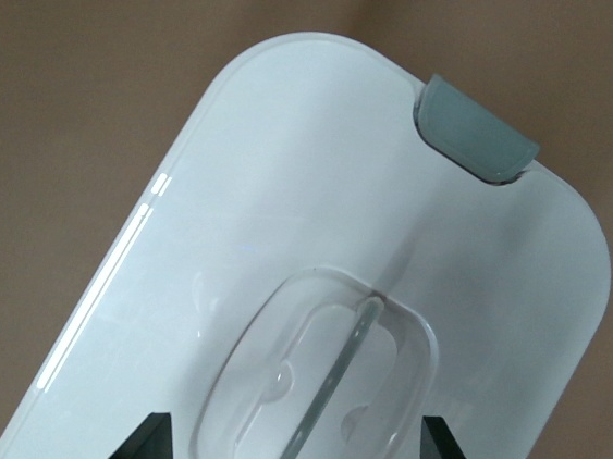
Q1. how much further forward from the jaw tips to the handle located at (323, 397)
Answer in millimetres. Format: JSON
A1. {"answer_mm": 49}

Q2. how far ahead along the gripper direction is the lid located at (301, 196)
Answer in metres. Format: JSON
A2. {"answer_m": 0.051}

